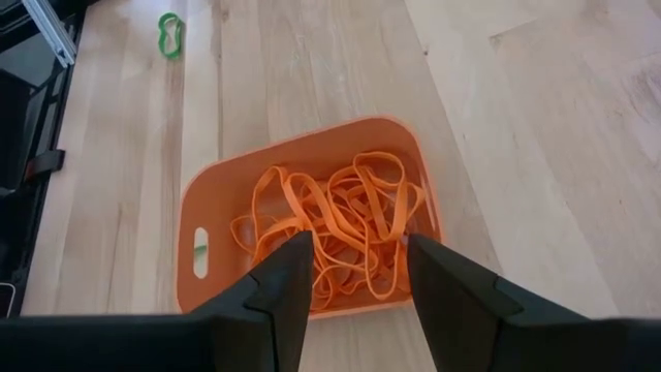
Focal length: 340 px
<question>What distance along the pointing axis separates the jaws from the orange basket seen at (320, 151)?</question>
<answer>11.1 cm</answer>
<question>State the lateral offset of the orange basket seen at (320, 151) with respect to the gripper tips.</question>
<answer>left: 1.8 cm</answer>
